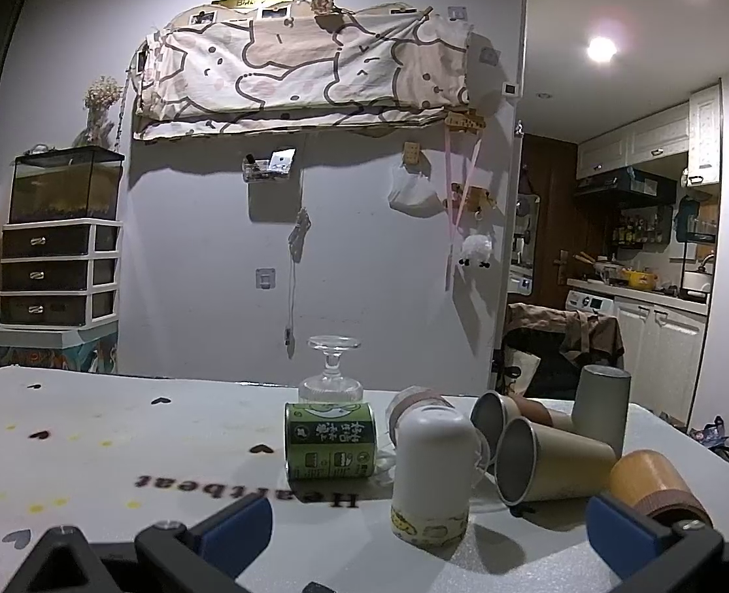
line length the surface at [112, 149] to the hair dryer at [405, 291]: hair dryer not found
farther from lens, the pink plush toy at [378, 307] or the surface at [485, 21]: pink plush toy not found
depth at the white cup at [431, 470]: 0.33 m
